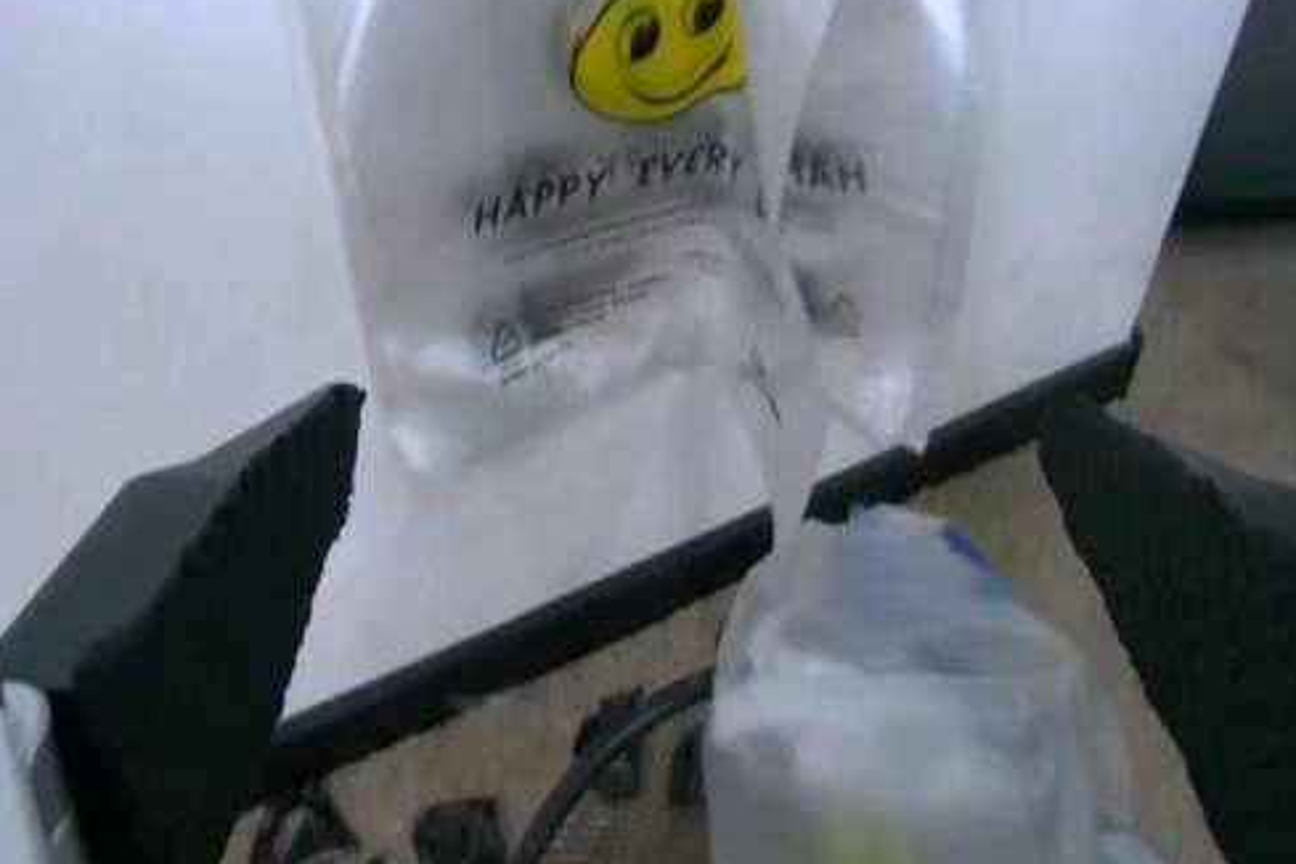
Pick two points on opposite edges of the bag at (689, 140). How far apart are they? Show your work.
Real size ~ 28.5 cm
Edges: (324, 140), (950, 140)
Apparent size = 950 - 324 = 626 px
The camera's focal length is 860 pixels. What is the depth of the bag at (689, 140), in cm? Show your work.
Depth = focal length * real size / apparent size = 860 * 28.5 / 626 = 39.2 cm
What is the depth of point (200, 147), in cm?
36.7
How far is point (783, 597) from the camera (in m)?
0.321
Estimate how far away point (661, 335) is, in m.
0.522
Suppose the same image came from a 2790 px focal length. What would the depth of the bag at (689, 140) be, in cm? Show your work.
Depth = focal length * real size / apparent size = 2790 * 28.5 / 626 = 127.0 cm
